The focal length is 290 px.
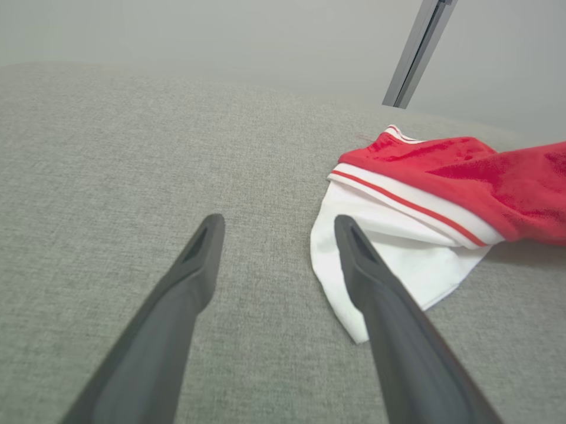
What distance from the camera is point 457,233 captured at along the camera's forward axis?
0.164 meters

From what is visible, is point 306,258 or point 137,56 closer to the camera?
point 306,258

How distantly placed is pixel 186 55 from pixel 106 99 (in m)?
0.420

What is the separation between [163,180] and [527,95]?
0.828 meters

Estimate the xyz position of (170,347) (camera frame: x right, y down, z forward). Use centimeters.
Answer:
(-2.5, 3.0, 6.5)

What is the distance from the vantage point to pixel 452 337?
0.145 meters

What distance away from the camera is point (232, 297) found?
144 mm

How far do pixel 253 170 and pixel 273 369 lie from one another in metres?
0.135

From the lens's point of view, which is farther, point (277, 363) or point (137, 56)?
point (137, 56)

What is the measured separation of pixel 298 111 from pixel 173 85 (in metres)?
0.147

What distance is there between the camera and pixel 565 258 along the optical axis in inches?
7.56

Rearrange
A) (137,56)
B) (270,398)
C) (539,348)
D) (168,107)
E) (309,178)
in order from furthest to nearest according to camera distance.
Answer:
(137,56) → (168,107) → (309,178) → (539,348) → (270,398)

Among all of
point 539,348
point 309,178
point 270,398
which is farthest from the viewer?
point 309,178

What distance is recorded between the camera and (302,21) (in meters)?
0.565

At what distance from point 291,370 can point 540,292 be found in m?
0.161

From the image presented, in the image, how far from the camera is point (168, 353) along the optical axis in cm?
6.4

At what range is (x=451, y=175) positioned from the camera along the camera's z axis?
19.4 centimetres

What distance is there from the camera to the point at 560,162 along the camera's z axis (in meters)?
0.167

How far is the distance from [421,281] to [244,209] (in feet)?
0.365

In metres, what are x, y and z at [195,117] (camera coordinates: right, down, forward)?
(-0.081, -0.088, 0.267)

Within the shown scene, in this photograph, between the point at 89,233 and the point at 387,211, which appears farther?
the point at 387,211

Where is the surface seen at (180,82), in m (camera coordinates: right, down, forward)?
(-0.120, -0.153, 0.337)

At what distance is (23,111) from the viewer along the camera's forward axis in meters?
0.243
